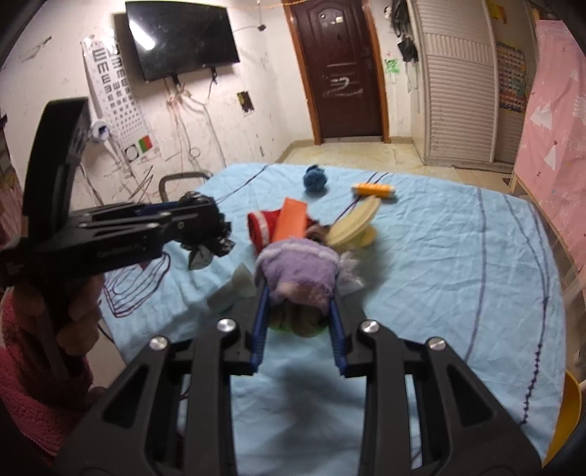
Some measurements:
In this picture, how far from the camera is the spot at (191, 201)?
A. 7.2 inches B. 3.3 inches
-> A. 7.2 inches
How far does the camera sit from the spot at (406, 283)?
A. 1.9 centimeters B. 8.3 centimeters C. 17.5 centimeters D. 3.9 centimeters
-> C. 17.5 centimeters
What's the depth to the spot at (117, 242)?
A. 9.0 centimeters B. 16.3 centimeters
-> A. 9.0 centimeters
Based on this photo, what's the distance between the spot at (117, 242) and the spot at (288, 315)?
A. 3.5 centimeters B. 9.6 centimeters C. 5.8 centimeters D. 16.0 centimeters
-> B. 9.6 centimeters
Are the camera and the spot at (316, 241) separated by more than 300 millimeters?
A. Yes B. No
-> B. No
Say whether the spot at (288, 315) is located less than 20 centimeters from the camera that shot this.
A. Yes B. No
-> A. Yes
